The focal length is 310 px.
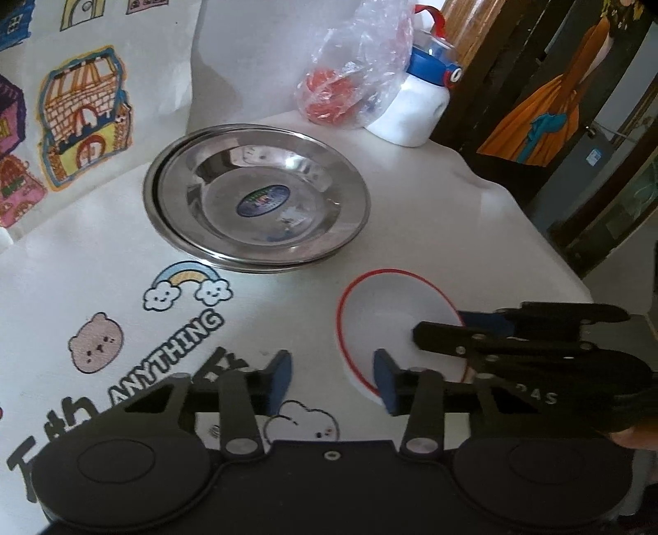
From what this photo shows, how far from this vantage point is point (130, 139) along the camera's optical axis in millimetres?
193

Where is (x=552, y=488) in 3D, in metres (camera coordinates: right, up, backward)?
(0.043, -0.040, -0.038)

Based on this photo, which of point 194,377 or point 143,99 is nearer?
point 194,377

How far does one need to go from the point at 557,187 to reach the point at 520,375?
180.4 cm

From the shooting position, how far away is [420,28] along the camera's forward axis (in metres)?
0.263

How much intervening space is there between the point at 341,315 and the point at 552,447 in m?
0.126

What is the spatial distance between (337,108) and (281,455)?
0.335 metres

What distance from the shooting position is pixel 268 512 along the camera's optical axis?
4.2 cm

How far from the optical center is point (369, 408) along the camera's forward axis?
0.174 metres

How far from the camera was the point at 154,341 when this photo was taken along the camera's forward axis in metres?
0.154

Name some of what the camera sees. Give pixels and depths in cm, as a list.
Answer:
- blue lid (426, 67): 28.0 cm

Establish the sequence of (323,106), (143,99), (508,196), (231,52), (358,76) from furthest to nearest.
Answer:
1. (508,196)
2. (323,106)
3. (358,76)
4. (231,52)
5. (143,99)

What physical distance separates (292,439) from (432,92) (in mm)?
374

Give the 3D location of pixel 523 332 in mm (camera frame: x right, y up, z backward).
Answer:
(132, -34, -181)

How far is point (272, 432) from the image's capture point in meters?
0.149

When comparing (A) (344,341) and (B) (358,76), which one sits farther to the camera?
(B) (358,76)

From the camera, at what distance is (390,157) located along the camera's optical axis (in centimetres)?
34.6

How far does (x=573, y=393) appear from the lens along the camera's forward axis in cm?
8.7
